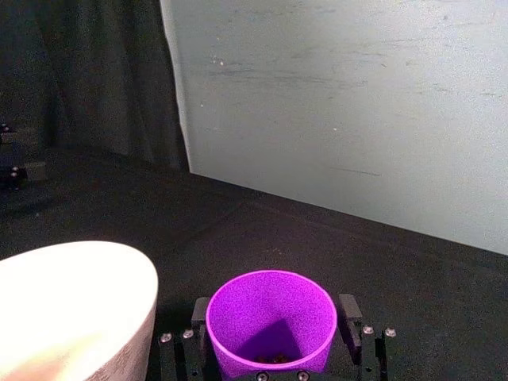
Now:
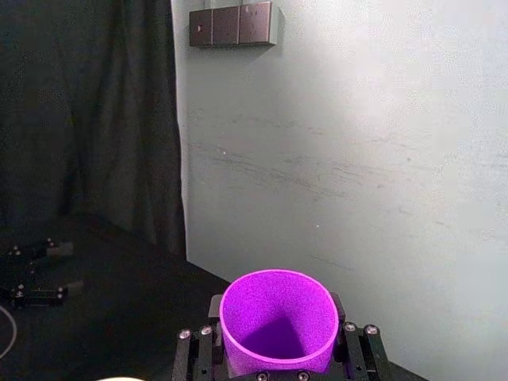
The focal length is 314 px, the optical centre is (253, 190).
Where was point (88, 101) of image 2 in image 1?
[57, 9]
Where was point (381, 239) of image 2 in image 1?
[413, 130]
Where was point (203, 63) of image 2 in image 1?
out of view
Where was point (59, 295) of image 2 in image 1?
[14, 174]
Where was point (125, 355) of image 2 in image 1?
hidden
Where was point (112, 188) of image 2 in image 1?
[101, 116]
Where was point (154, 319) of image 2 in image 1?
[147, 219]
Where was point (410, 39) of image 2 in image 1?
out of view
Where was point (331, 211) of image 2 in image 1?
[350, 107]
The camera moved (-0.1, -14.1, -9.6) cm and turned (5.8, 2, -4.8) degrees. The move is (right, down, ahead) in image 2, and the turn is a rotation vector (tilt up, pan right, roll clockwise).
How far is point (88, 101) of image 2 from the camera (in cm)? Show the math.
Same point in image 1: (57, 9)
Lens distortion: small
With the camera's turn undone = (57, 9) rotated by (-5.8, -2, 4.8) degrees = (67, 31)
Disparity in y = 31 - 101 = -70 px
Pixels from centre = 31 - 190 = -159 px
Depth = (focal length × move down - pixels from centre × move ahead) / disparity = (314 × (-14.1) - (-159) × (-9.6)) / (-70) = (-4427.4 - 1526.4) / (-70) = -5953.8 / (-70) = 85.1 cm
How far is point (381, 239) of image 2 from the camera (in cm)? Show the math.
Same point in image 1: (413, 130)
Lens distortion: small
With the camera's turn undone = (413, 130) rotated by (-5.8, -2, 4.8) degrees = (401, 176)
Disparity in y = 176 - 239 = -63 px
Pixels from centre = 176 - 190 = -14 px
Depth = (focal length × move down - pixels from centre × move ahead) / disparity = (314 × (-14.1) - (-14) × (-9.6)) / (-63) = (-4427.4 - 134.4) / (-63) = -4561.8 / (-63) = 72.4 cm
